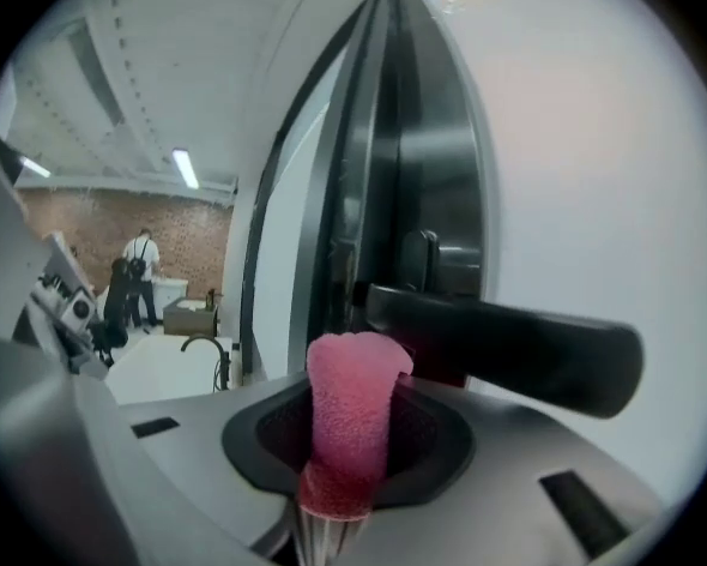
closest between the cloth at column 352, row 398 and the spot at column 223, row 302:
the cloth at column 352, row 398
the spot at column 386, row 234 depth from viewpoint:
0.148 m
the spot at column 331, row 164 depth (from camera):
0.163 m
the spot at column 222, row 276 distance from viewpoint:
3.007 m
